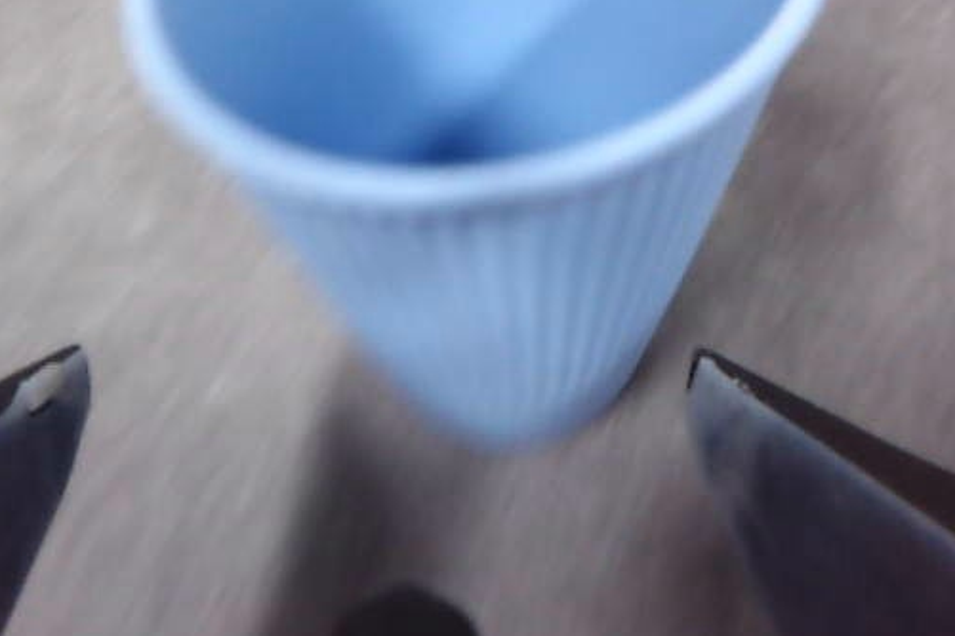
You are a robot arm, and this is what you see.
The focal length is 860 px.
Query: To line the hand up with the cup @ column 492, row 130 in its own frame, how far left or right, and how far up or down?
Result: The sideways and vertical offset from the gripper's axis to the cup @ column 492, row 130 is 2.0 centimetres right and 2.4 centimetres up.
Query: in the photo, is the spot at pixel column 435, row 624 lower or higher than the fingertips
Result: In the photo, the spot at pixel column 435, row 624 appears lower than the fingertips.
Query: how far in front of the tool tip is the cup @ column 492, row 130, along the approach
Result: Looks like 5.1 centimetres.
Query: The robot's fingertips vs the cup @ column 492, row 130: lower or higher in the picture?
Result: The robot's fingertips are lower in the picture.
